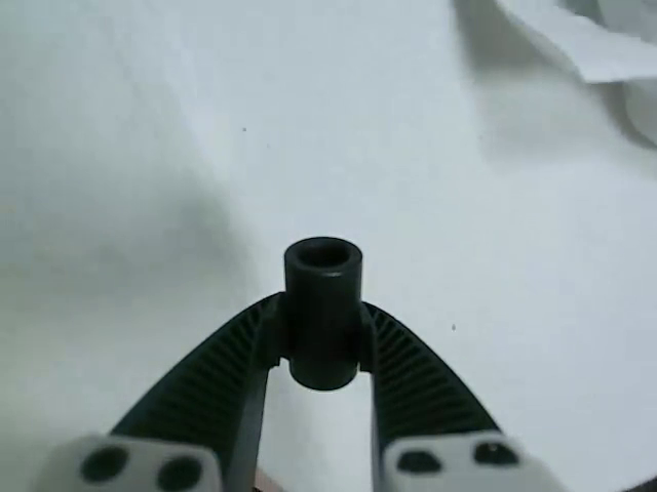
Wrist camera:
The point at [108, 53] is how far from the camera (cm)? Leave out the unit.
15.8
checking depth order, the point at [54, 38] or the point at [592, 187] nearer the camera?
point at [54, 38]
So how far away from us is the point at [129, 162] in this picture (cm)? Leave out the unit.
16.6
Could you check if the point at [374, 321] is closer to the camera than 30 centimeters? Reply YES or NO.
YES
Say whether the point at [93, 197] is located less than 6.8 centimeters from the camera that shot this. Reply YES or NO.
NO
